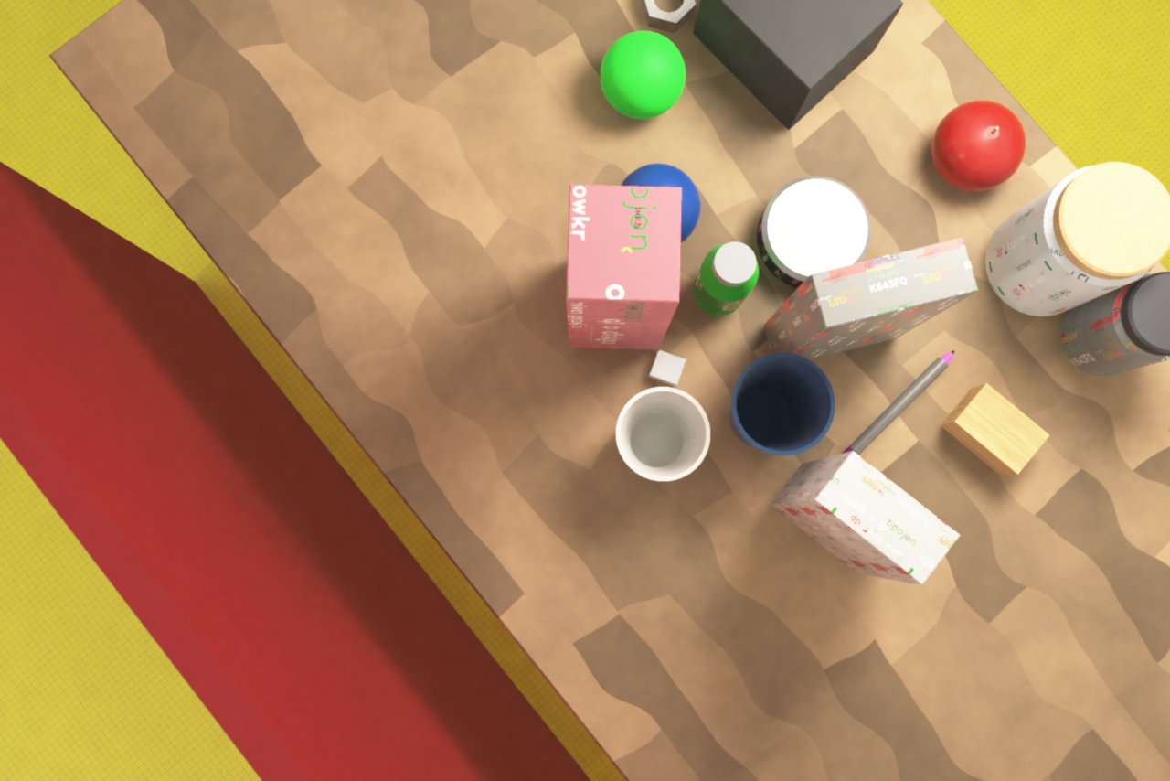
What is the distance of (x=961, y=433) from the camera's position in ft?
2.95

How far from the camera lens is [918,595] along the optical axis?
90.6 centimetres

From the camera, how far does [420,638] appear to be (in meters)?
1.18

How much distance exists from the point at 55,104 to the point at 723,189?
3.577ft

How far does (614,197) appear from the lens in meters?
0.73

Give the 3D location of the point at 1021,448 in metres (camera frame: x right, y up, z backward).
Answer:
(0.329, -0.044, -0.882)

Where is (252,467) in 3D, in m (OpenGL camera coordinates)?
(-0.302, -0.070, -1.062)

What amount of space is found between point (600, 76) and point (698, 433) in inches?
11.41

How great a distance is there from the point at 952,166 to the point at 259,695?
0.63m

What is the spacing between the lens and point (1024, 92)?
63.24 inches

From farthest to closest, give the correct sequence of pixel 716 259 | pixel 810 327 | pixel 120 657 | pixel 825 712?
1. pixel 120 657
2. pixel 825 712
3. pixel 716 259
4. pixel 810 327

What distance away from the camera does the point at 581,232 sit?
0.73 m

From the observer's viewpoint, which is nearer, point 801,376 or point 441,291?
point 801,376

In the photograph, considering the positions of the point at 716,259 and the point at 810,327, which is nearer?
the point at 810,327

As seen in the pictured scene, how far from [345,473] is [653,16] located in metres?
0.81

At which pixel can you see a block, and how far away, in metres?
[994,430], 0.884 metres

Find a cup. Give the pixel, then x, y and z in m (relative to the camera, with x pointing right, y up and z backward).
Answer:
[663, 433], at (0.061, -0.034, -0.915)

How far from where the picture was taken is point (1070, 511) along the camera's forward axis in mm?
914

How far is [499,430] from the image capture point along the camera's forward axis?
0.92 m
